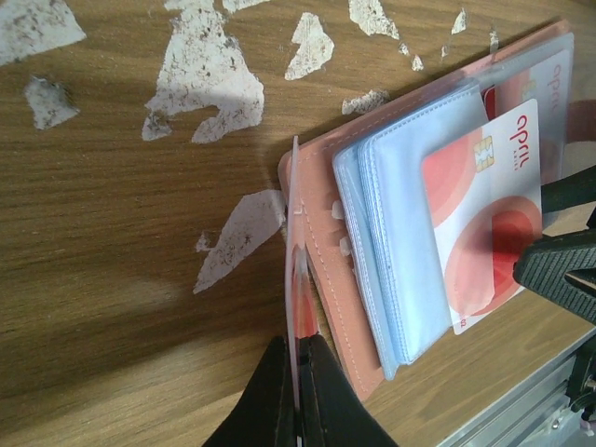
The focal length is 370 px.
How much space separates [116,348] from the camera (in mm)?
92

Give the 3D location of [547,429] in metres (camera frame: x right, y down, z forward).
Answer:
(0.228, 0.184, 0.329)

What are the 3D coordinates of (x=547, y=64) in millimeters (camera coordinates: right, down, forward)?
(106, -69, 152)

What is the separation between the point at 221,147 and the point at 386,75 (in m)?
0.060

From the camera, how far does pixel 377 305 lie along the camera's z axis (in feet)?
0.424

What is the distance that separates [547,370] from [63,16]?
367mm

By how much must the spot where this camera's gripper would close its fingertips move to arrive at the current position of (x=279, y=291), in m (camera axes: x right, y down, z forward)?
(-0.006, -0.014, 0.021)

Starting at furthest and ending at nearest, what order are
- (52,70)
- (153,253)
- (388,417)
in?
(388,417) > (153,253) > (52,70)

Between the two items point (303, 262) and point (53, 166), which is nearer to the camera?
point (53, 166)

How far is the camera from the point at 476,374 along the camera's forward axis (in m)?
0.218

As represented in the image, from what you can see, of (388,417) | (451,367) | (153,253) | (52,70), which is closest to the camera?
(52,70)

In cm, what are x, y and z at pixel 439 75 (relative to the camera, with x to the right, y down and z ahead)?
(5.1, -5.4, 13.0)

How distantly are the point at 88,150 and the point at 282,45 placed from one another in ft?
0.177

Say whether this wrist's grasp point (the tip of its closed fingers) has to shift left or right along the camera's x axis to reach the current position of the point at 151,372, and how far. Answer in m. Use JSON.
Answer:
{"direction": "left", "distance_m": 0.040}

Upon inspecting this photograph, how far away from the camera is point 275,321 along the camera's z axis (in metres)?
0.119

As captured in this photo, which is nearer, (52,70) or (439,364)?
(52,70)

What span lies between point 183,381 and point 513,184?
0.138 meters

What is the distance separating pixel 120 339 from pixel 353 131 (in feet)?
0.285

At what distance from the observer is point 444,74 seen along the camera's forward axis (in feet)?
0.431

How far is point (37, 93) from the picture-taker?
7.0 cm

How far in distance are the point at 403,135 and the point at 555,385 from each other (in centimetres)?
32.7

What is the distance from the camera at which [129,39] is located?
0.076 meters

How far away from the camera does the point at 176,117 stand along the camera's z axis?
8.5 centimetres

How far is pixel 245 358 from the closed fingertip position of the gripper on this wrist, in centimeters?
2.8

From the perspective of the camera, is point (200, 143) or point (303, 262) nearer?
point (200, 143)

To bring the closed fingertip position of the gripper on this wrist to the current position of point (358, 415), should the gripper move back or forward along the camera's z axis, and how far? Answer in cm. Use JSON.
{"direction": "back", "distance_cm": 3.9}

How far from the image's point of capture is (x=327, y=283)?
12.2cm
